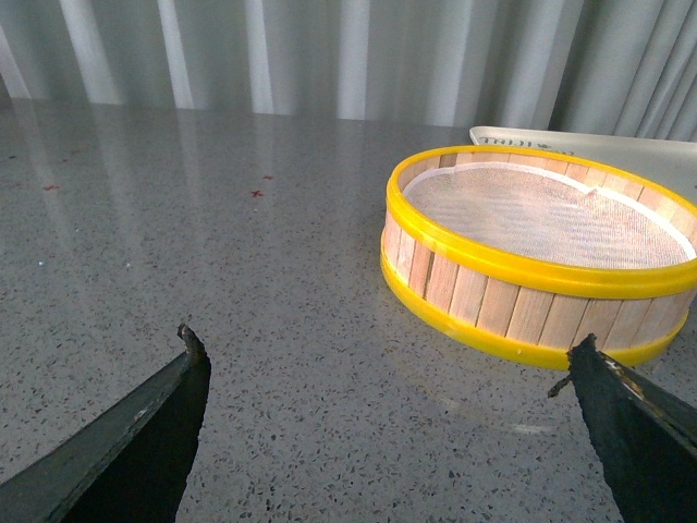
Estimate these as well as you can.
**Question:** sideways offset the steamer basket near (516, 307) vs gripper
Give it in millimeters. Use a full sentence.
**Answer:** Relative to the jaws, the side-to-side position of the steamer basket is 84 mm right.

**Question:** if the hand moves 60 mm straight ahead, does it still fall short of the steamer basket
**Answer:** yes

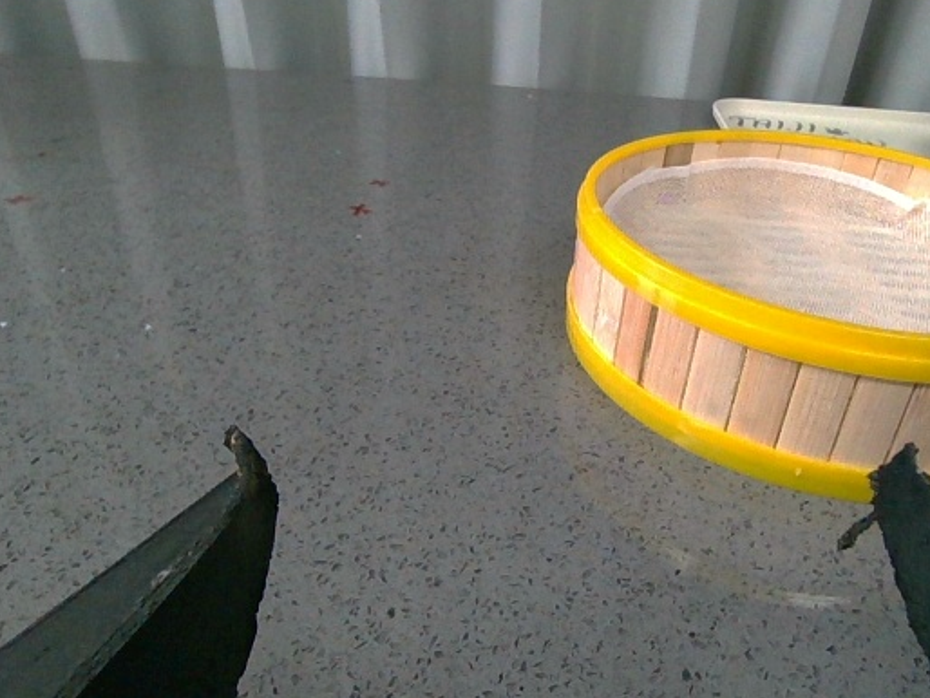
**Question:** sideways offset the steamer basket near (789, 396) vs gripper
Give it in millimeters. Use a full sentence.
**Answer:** Relative to the jaws, the side-to-side position of the steamer basket is 86 mm right.

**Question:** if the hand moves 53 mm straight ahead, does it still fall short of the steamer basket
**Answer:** yes

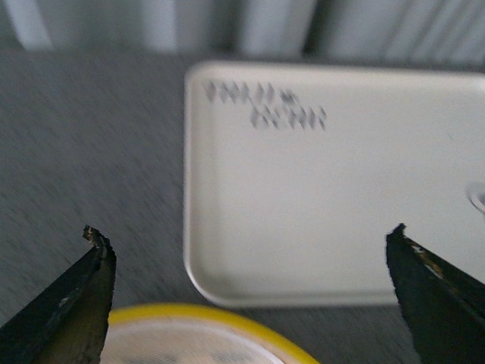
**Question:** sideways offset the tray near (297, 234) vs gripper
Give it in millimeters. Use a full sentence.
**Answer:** Relative to the jaws, the side-to-side position of the tray is 60 mm right.

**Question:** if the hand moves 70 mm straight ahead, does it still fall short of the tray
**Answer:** yes

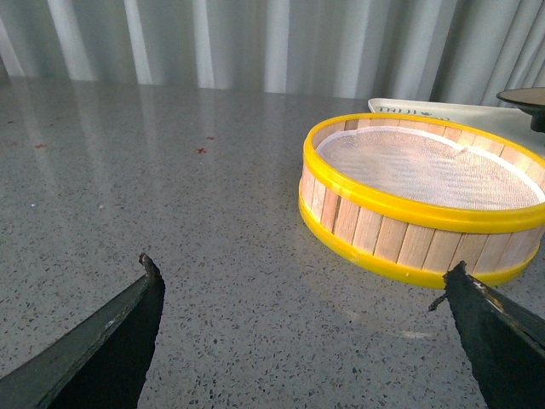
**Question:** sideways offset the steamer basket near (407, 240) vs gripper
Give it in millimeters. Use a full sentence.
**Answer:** Relative to the jaws, the side-to-side position of the steamer basket is 86 mm right.

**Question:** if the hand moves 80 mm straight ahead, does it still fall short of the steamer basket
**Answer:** yes

